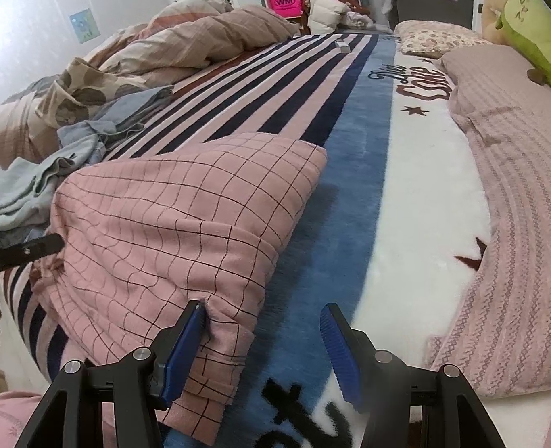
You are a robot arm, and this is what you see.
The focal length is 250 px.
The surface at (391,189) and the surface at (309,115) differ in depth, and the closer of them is the surface at (391,189).
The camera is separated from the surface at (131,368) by 5.9 cm.
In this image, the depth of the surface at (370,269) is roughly 14.6 cm.
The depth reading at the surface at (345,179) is 20.7 cm.
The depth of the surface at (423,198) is 17.5 cm.
